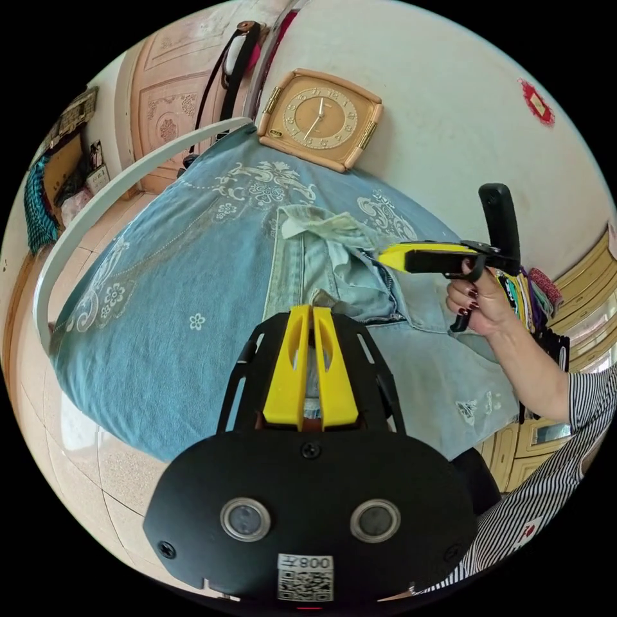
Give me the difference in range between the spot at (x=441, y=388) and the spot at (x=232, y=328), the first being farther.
6 cm
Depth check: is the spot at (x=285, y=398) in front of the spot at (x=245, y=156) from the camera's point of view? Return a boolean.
true
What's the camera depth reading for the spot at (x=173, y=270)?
18 cm
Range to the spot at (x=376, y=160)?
47 cm
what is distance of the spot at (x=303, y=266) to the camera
24 cm
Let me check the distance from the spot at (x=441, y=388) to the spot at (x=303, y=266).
30 cm
